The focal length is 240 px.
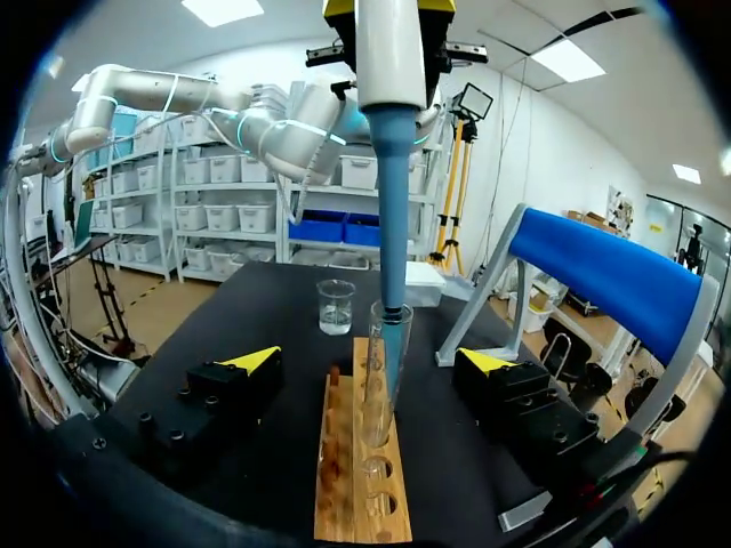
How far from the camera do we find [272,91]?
1.412m

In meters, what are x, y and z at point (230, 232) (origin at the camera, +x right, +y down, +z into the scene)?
(-1.183, -0.294, 1.774)

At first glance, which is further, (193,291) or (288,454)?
(193,291)

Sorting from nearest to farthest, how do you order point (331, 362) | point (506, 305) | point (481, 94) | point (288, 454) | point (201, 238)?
point (288, 454) < point (331, 362) < point (481, 94) < point (201, 238) < point (506, 305)

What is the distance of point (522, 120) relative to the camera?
1985mm

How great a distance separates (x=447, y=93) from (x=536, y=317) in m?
2.319

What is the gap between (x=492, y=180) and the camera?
7.321ft

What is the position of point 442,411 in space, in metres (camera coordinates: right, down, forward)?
(0.096, 0.193, 0.270)

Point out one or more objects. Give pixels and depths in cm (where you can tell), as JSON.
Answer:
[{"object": "upright test tube", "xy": [388, 365], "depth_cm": 11.7}, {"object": "beaker", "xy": [335, 307]}, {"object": "blue bar", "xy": [607, 275]}, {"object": "wooden rack", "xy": [360, 480]}]

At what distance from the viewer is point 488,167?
2181 mm

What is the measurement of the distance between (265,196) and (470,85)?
1951 millimetres

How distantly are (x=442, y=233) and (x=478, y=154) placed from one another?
116.5 centimetres

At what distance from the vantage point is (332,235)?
1.761 m

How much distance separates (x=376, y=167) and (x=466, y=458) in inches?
64.98

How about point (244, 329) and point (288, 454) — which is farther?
point (244, 329)

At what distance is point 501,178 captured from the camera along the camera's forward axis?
7.309ft

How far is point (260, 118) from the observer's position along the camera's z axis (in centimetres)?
35.3

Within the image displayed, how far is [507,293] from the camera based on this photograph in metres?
2.444
